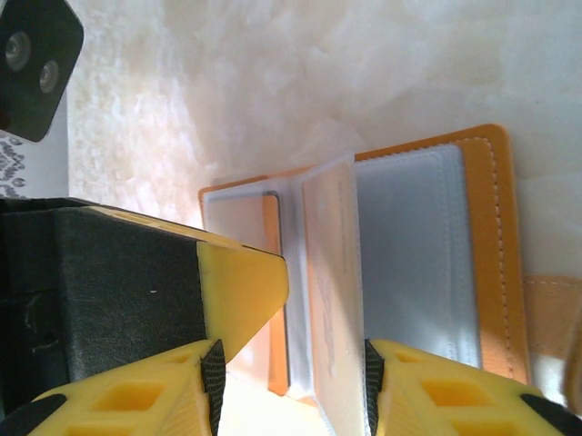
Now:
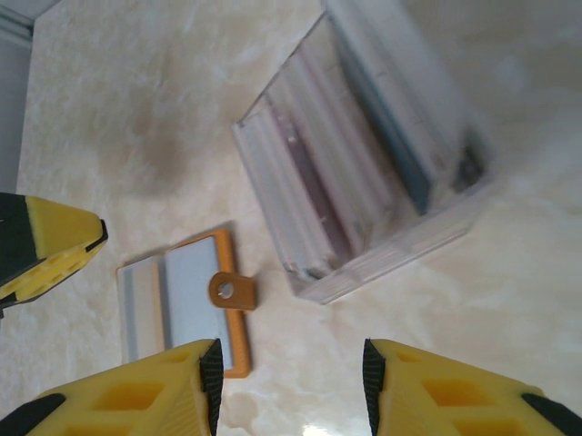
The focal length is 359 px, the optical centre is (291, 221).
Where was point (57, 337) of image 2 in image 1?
hidden
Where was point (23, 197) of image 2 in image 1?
moved
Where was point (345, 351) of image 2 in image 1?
out of view
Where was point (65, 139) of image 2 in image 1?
out of view
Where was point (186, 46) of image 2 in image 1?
out of view
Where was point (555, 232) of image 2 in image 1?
out of view
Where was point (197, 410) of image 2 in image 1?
on the gripper
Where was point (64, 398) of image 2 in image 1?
on the gripper
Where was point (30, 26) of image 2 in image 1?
out of view
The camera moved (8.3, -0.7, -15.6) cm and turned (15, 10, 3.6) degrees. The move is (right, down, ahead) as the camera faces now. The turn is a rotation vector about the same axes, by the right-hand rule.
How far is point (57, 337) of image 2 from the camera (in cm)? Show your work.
In image 1: hidden, so can't triangulate
Depth: about 42.8 cm
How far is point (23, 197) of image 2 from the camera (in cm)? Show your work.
In image 1: it moved, so can't triangulate
Depth: about 18.3 cm
